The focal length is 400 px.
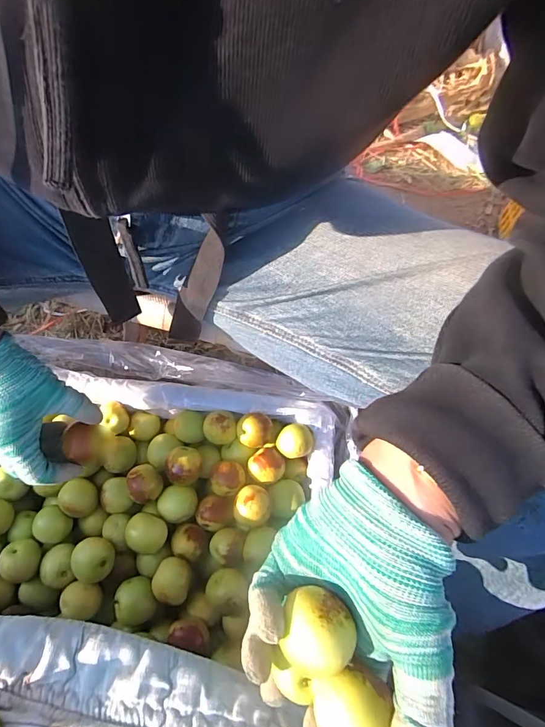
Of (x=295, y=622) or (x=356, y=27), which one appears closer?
(x=356, y=27)

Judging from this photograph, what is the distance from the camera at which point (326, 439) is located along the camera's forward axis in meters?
0.434

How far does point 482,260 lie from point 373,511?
0.629 feet

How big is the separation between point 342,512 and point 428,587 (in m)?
0.046

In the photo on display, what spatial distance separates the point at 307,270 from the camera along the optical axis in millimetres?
311

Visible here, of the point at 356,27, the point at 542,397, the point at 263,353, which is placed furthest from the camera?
the point at 263,353

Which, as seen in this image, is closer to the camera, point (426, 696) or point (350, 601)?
point (426, 696)

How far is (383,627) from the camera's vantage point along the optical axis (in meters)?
0.186

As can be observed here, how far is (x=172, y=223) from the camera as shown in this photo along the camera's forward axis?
0.958ft

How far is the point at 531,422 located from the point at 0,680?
333 mm

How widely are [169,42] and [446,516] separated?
8.70 inches

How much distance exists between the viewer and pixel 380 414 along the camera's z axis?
0.220m

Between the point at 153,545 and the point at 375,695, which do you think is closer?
the point at 375,695

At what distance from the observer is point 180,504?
0.398m

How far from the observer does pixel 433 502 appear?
0.644ft

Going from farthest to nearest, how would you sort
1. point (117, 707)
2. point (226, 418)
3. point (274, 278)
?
point (226, 418)
point (274, 278)
point (117, 707)

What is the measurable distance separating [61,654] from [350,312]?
303 mm

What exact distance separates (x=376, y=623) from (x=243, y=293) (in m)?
0.236

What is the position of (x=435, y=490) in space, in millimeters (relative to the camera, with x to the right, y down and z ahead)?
(73, 59, 196)

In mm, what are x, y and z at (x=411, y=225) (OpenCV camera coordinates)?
(102, -104, 319)

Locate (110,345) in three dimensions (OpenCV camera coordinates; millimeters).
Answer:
(-196, -22, 460)

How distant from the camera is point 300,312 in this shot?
1.044ft

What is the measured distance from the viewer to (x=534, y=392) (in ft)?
0.636
